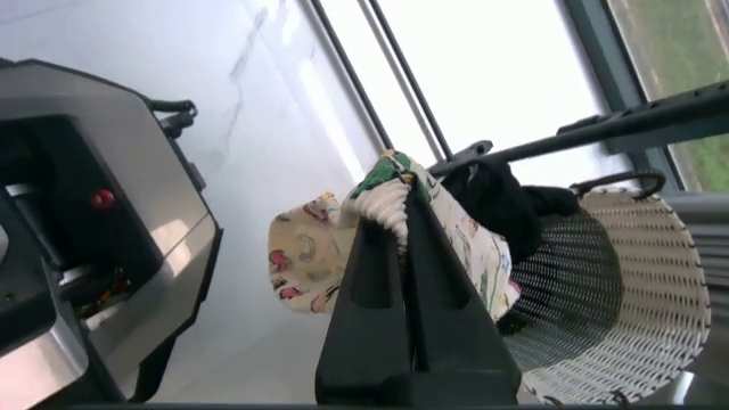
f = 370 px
shallower of the spot at pixel (82, 145) and the spot at pixel (218, 216)	The spot at pixel (82, 145).
shallower of the spot at pixel (678, 271) and the spot at pixel (565, 331)	The spot at pixel (678, 271).
camera-to-spot at pixel (265, 320) distance	33.3 in.
real distance the spot at pixel (265, 320) to the spot at pixel (619, 246)	30.6 in.
the spot at pixel (619, 246) z distance from camera	29.4 in.
measured depth of the spot at pixel (43, 33)	28.4 in.
